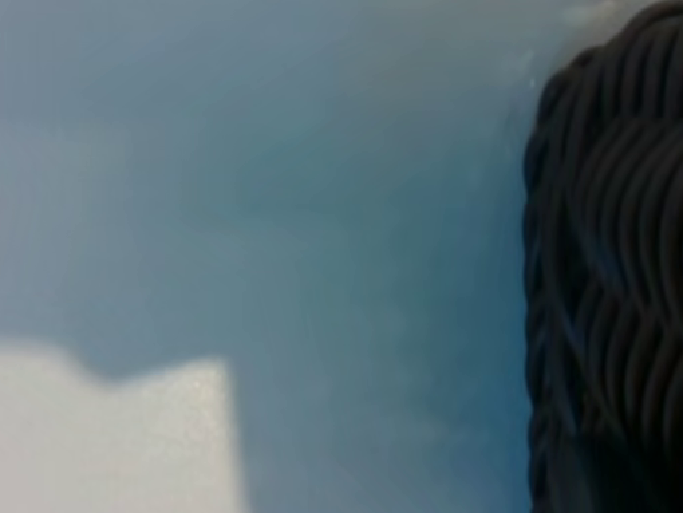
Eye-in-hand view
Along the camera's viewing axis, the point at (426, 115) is 14 cm out.
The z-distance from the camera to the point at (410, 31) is 13 cm.
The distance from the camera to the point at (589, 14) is 14 cm.
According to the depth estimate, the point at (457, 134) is 14 cm from the camera.
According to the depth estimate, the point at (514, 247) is 15 cm from the camera.
